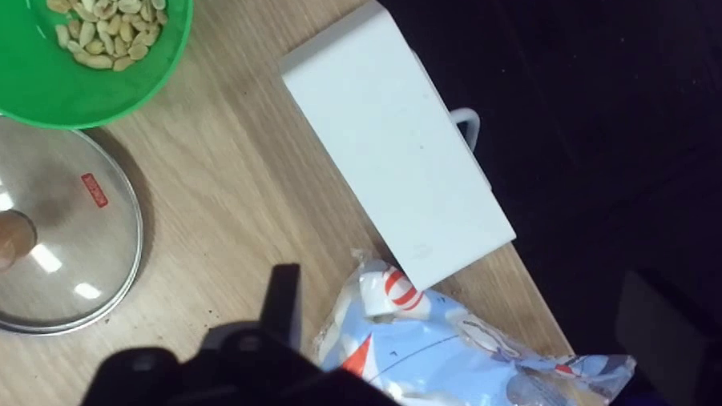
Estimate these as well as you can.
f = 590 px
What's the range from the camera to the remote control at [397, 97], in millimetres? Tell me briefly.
I don't see the remote control anywhere in the frame.

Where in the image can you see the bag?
[440, 354]

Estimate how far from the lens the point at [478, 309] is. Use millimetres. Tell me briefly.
The depth of the point at [478, 309] is 458 mm.

